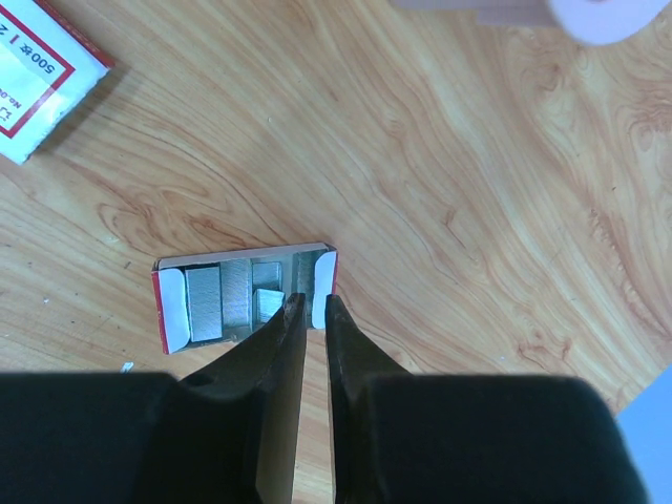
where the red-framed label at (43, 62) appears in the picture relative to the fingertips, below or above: above
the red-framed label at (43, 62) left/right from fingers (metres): left: 0.071
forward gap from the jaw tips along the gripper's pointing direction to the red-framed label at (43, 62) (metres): 0.026
